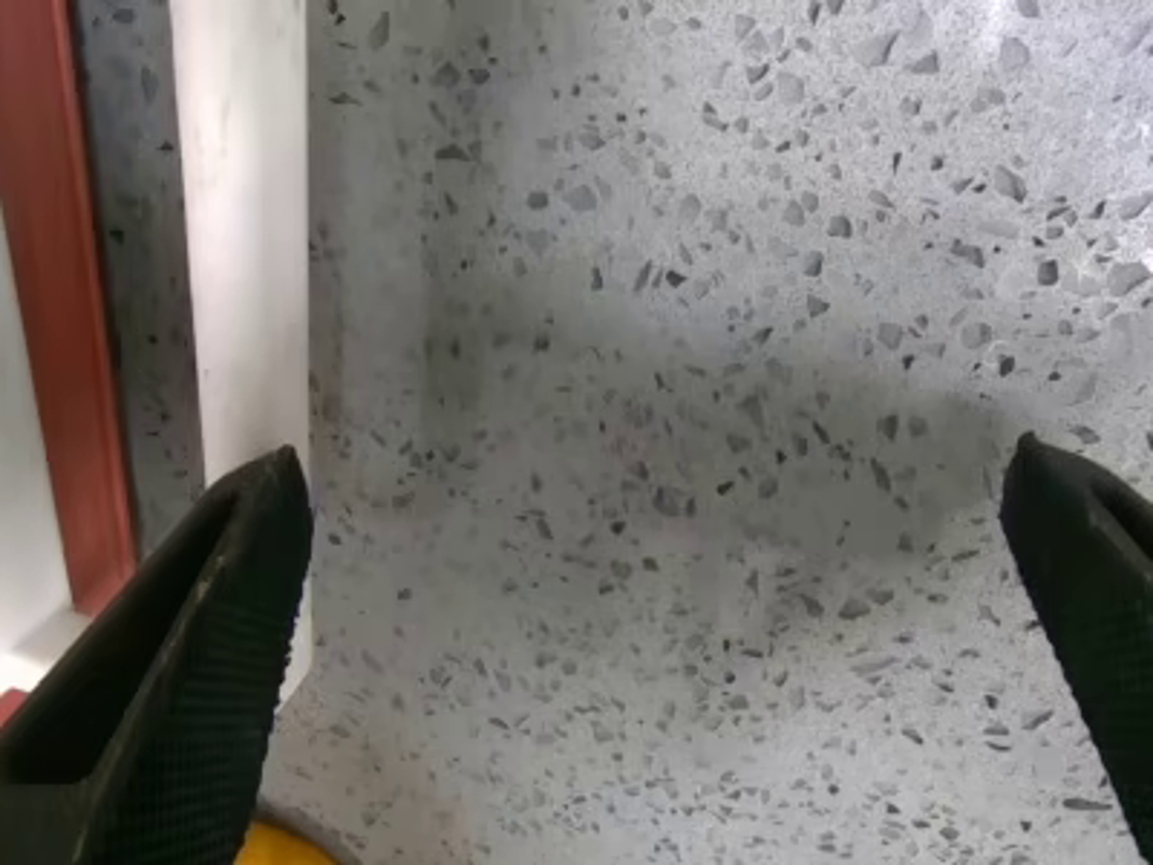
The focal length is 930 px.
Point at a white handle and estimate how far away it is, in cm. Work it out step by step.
Pixel: (240, 234)
Endpoints: (189, 241), (307, 236)
Size in the image = √((307 − 189)² + (241 − 236)²) = 118 px
Real size ≈ 1.7 cm
Distance from the camera = focal length × real size / size in the image = 930 × 1.7 / 118 = 13.4 cm
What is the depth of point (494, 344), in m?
0.15
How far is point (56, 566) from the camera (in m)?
0.17
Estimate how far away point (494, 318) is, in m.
0.15
